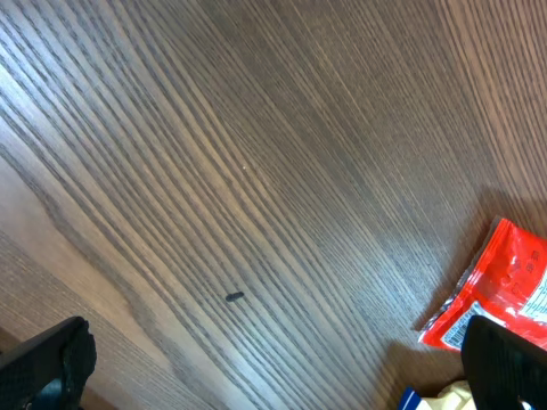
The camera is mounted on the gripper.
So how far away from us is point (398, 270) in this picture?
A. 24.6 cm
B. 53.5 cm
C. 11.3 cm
A
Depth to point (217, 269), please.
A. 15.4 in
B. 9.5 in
B
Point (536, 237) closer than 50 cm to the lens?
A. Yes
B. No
A
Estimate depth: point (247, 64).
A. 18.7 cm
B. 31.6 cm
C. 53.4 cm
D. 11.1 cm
A
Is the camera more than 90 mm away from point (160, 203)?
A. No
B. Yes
B
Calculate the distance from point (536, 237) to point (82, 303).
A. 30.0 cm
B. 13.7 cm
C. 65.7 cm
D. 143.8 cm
A
